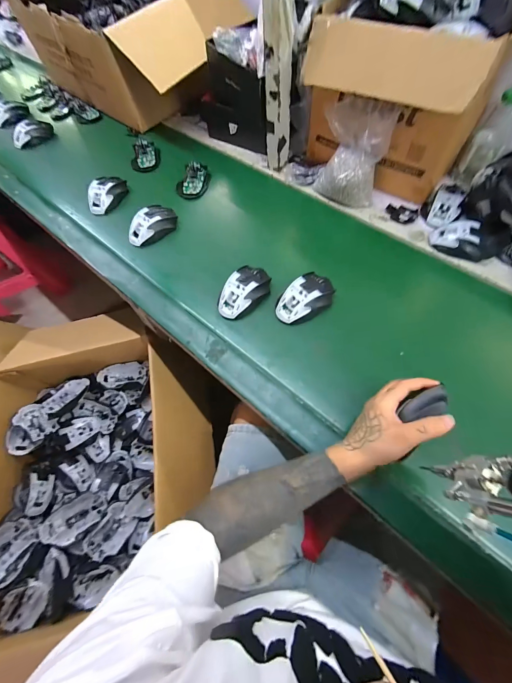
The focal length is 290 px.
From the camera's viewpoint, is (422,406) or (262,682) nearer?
(262,682)

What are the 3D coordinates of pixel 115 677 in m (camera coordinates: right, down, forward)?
(-0.082, 0.196, 0.166)

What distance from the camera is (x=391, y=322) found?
0.712 meters

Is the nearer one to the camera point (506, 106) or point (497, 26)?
point (497, 26)

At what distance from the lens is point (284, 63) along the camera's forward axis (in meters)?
0.530

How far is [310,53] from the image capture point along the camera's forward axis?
20.01 inches

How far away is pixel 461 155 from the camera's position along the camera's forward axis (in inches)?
24.47

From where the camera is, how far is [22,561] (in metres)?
0.541

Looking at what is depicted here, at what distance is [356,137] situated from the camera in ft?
1.903

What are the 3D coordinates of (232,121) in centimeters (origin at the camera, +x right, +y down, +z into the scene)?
(-5.8, -55.2, 72.8)

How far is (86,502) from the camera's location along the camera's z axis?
61.6 centimetres

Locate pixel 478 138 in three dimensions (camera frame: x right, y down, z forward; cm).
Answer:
(44.8, -40.8, 58.1)

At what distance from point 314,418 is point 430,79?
54.3 centimetres

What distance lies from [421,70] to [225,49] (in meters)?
0.407

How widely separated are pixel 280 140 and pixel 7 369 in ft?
2.641

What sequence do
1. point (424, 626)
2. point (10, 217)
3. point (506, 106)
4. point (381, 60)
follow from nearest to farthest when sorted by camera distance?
point (424, 626) < point (381, 60) < point (506, 106) < point (10, 217)

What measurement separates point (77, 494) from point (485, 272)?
971 mm

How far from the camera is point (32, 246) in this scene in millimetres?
1396

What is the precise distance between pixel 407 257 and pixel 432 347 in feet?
0.688

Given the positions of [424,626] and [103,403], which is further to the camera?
[103,403]

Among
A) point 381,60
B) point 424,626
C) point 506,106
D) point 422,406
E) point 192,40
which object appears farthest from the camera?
point 192,40

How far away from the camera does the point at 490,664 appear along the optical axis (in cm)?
60.8

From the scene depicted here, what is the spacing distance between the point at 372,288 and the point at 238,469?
541 millimetres
